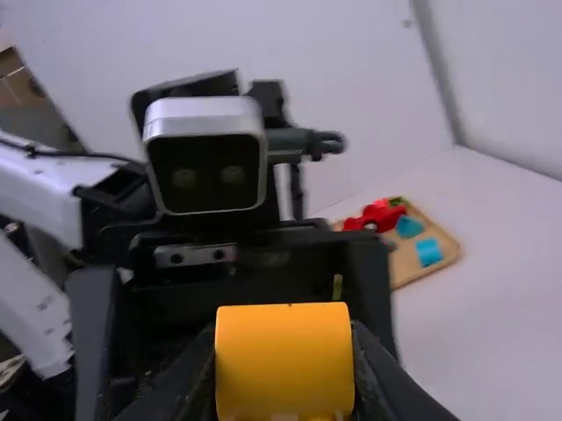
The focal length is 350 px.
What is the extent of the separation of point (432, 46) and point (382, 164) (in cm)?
27.6

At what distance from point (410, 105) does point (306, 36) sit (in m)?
0.29

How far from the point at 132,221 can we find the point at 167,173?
0.432ft

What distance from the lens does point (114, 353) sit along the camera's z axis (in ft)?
0.39

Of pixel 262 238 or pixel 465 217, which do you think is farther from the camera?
pixel 465 217

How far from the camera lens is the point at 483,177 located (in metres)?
0.67

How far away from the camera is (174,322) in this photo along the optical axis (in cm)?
16.4

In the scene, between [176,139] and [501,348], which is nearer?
[176,139]

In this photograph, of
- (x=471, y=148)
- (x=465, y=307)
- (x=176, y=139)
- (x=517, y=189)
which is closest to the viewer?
(x=176, y=139)

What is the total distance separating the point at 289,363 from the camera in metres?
0.08

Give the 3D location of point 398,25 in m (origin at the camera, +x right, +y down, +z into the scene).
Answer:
(0.249, -0.405, 0.732)

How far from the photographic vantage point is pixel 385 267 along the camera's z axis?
152 millimetres

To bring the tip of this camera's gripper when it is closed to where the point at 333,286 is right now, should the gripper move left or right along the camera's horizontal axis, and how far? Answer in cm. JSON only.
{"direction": "right", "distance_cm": 2.4}

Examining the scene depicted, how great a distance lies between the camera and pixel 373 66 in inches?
29.76

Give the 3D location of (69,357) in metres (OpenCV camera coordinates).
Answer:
(-0.226, 0.152, 0.362)

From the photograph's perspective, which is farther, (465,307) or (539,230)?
(539,230)

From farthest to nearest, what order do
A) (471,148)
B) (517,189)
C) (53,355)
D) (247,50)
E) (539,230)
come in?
1. (471,148)
2. (247,50)
3. (517,189)
4. (539,230)
5. (53,355)

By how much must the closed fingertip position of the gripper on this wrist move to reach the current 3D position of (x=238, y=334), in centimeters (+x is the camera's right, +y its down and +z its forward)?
(-1.1, -0.7, -1.6)

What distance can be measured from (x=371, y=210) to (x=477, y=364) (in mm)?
354

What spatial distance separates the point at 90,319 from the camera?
0.12 metres

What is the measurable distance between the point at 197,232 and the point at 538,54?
1.990 feet

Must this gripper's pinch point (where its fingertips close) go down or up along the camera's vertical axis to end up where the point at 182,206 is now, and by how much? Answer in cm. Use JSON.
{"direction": "up", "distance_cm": 3.8}

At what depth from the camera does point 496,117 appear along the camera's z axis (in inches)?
26.50

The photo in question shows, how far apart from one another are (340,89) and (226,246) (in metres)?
0.69

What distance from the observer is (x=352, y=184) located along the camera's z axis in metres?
0.85

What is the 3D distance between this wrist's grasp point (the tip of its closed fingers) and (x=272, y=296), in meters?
0.07

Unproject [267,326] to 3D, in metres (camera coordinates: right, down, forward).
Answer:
(-0.003, 0.026, 0.079)
